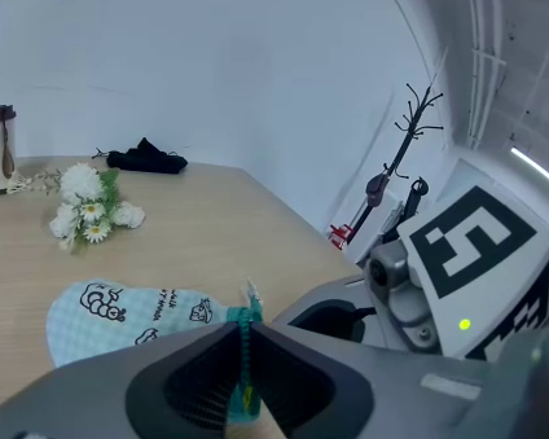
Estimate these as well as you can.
Report the depth difference of the point at (354, 223) with respect to the point at (369, 196).
(a) 0.22 meters
(b) 0.05 meters
(c) 0.44 meters
(d) 0.11 meters
Answer: c
Which one's further back, the point at (325, 188) or the point at (124, 71)?
(a) the point at (325, 188)
(b) the point at (124, 71)
Answer: a
Who's farther from the camera here, the point at (339, 67) or the point at (412, 245)?
(a) the point at (339, 67)
(b) the point at (412, 245)
Answer: a
The point at (369, 144) — depth?
(a) 0.96 meters
(b) 1.51 meters
(c) 2.36 meters
Answer: b
Give me the direct distance from the point at (339, 67) to the point at (354, 223).
(a) 1.37 meters
(b) 2.68 meters
Answer: a
Report the point-to-point distance between the point at (124, 71) and the point at (325, 188).
(a) 0.70 meters
(b) 1.32 meters
(c) 2.51 meters
(d) 0.37 meters
Answer: b
